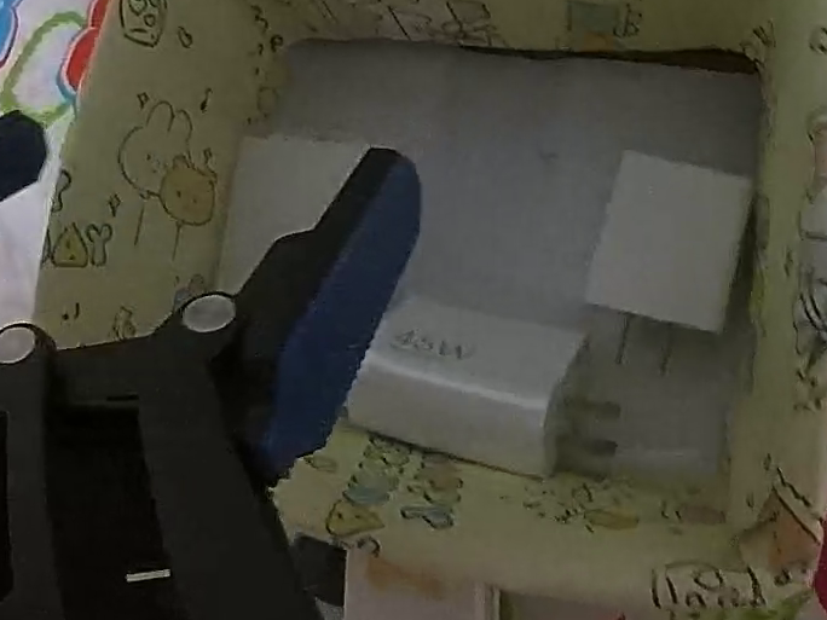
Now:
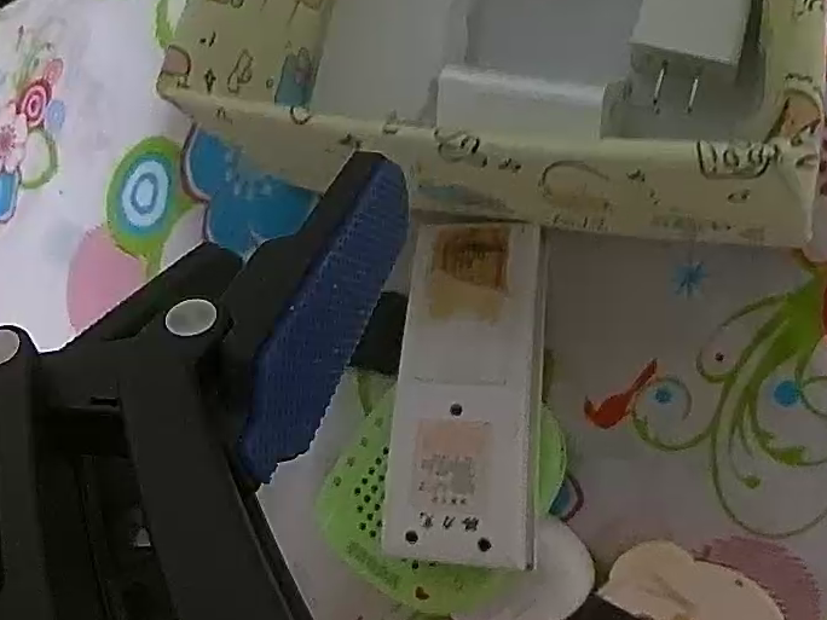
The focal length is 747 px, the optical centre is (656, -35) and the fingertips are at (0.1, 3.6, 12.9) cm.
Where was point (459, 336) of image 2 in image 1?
[404, 607]
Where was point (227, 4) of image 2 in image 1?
[88, 265]
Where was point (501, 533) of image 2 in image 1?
out of view
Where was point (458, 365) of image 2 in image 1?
out of view
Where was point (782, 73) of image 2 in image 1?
[773, 469]
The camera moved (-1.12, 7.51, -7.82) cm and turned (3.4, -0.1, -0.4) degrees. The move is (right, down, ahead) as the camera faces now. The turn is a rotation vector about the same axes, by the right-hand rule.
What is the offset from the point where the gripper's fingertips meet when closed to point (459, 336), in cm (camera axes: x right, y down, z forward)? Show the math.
In image 1: (404, 607)
Lens distortion: too large to triangulate
Depth by eye ≈ 21.3 cm
Right of the camera ≈ -6.3 cm
Down from the camera ≈ 12.0 cm
From the fingertips = (right, down, depth) − fingertips = (-6.3, 12.0, 21.3) − (0.1, 3.6, 12.9) = (-6.4, 8.4, 8.4) cm
Between the fingers? no
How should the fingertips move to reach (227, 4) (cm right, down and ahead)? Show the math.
In image 1: (88, 265)
Lens distortion: too large to triangulate
Depth by eye ≈ 21.9 cm
Right of the camera ≈ -14.3 cm
Down from the camera ≈ 1.3 cm
From the fingertips = (right, down, depth) − fingertips = (-14.3, 1.3, 21.9) − (0.1, 3.6, 12.9) = (-14.4, -2.3, 9.0) cm
Between the fingers? no
